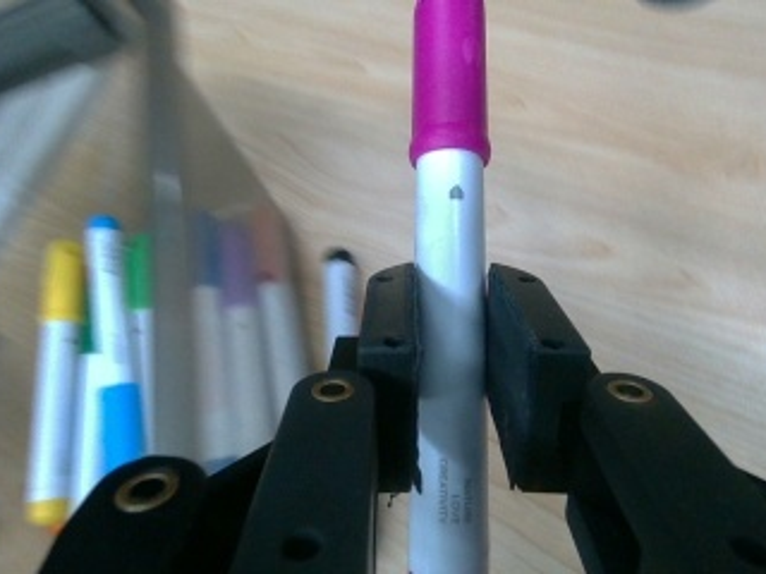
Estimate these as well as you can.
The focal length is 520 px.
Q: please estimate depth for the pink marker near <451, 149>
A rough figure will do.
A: Along the camera's viewing axis, the pink marker near <451, 149> is 12 cm out.
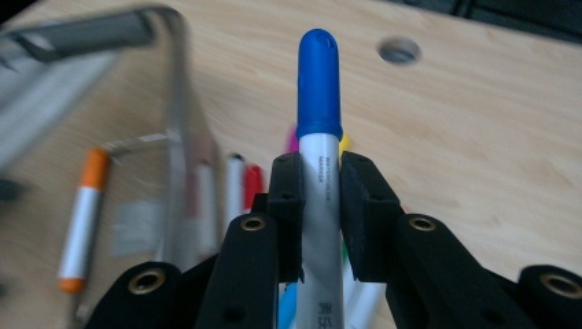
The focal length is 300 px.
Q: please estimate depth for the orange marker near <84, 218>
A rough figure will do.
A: Along the camera's viewing axis, the orange marker near <84, 218> is 26 cm out.
